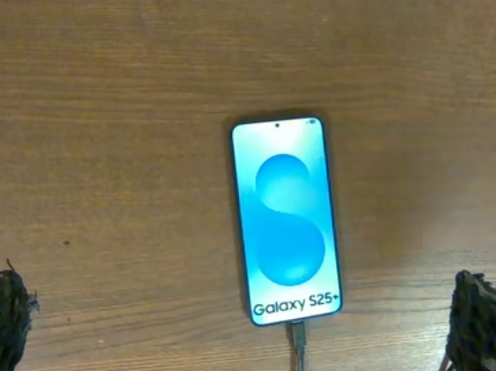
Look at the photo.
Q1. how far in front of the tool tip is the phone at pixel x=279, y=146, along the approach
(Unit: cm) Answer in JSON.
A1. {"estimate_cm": 24.0}

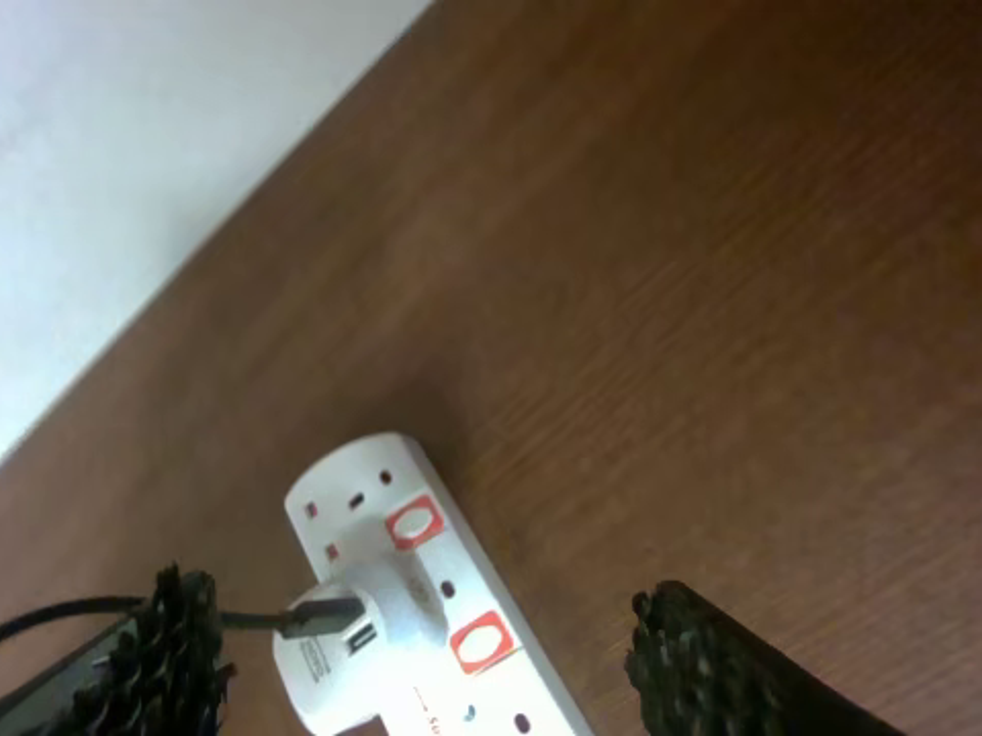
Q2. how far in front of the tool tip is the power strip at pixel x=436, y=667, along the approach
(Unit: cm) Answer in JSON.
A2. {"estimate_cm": 11.1}

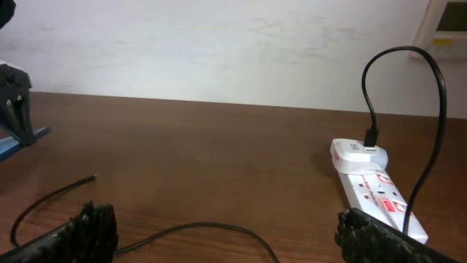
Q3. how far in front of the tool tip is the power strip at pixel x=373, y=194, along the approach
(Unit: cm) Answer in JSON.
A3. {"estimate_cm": 17.6}

